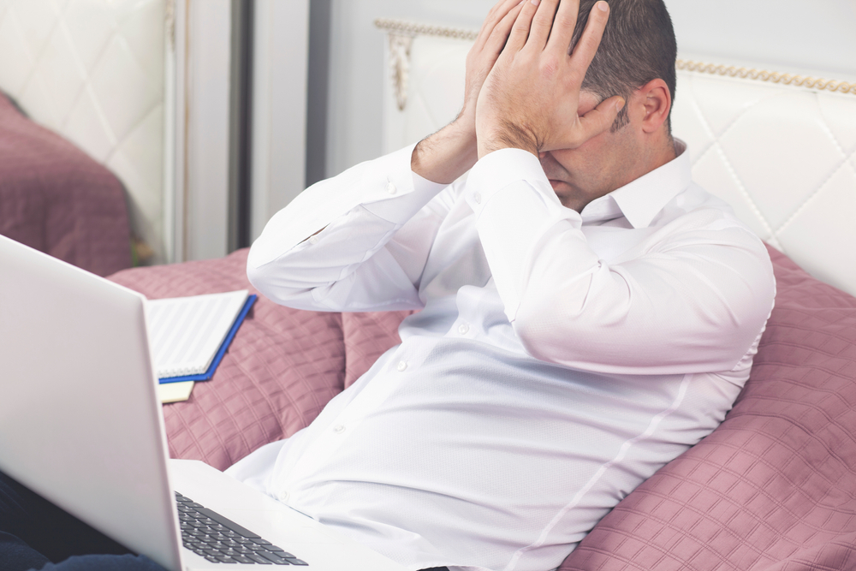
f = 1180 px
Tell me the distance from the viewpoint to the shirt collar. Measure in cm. About 135 centimetres.
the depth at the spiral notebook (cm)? Maybe 166 centimetres.
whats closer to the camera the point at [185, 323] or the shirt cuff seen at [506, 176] The shirt cuff seen at [506, 176] is closer.
